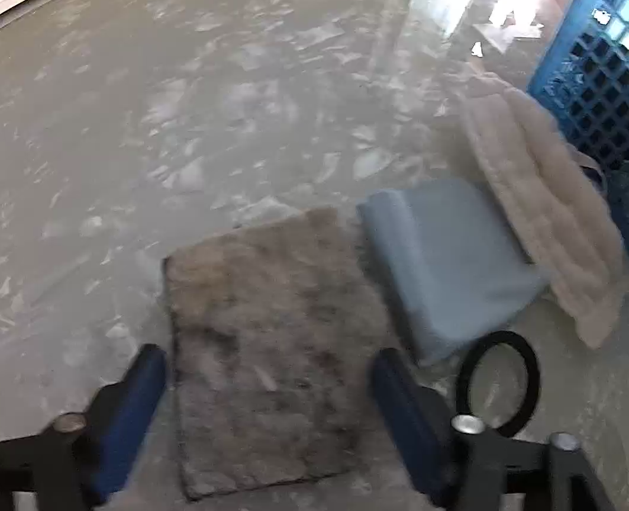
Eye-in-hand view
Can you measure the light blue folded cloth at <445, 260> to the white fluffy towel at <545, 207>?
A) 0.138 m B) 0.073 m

B

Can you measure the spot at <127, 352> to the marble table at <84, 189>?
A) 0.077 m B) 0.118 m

A

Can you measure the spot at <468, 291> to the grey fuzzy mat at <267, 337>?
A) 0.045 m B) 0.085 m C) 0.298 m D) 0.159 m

B

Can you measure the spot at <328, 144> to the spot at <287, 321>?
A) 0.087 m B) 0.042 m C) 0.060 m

A

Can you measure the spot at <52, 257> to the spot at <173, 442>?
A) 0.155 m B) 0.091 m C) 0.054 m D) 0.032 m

B

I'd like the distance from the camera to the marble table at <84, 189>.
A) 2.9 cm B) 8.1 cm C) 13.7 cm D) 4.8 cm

C

